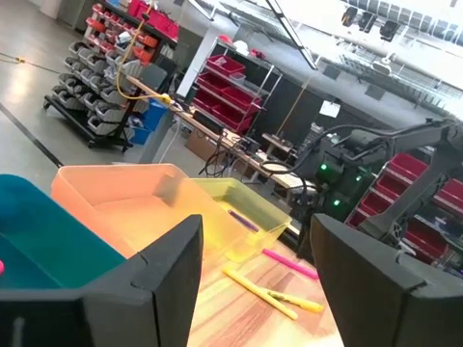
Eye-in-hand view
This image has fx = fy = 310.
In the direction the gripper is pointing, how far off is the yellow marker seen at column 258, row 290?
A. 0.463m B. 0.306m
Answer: B
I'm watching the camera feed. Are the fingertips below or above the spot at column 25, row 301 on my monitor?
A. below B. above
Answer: B
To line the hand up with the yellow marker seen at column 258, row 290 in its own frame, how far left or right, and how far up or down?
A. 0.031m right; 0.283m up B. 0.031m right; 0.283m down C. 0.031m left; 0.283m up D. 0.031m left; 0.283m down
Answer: B
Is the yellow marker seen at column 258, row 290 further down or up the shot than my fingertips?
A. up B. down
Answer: B
